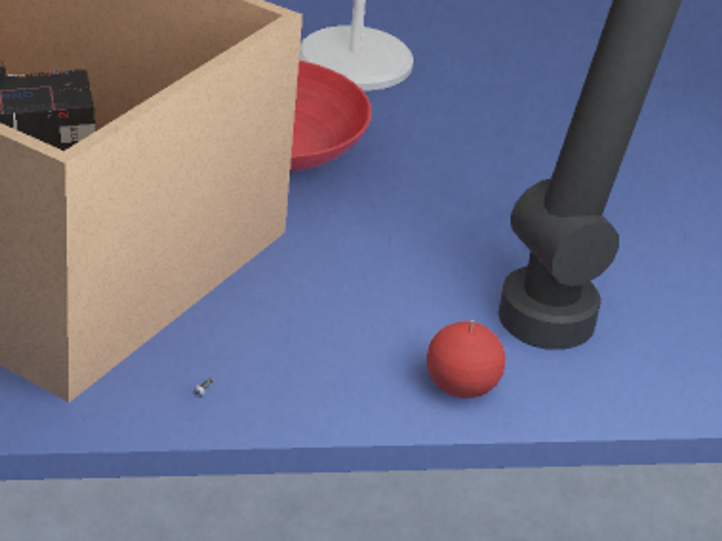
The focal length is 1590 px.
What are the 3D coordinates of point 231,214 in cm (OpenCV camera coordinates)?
(-10.9, -4.7, 133.6)

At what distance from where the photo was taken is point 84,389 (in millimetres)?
1236

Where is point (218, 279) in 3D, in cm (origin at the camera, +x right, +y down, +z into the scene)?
(-12.2, 0.8, 136.0)

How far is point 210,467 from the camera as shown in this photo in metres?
1.210

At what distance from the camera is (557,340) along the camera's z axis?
132.5cm

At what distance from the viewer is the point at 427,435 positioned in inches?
48.62

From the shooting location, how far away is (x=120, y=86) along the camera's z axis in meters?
1.447

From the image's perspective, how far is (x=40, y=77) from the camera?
135.4 centimetres

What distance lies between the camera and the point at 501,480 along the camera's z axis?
2583 mm

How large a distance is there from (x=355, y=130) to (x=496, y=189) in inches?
5.77

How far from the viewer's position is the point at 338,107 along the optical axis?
1.582 m

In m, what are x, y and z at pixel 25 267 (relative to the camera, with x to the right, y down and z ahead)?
(-0.251, -0.002, 1.174)

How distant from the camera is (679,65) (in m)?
1.767
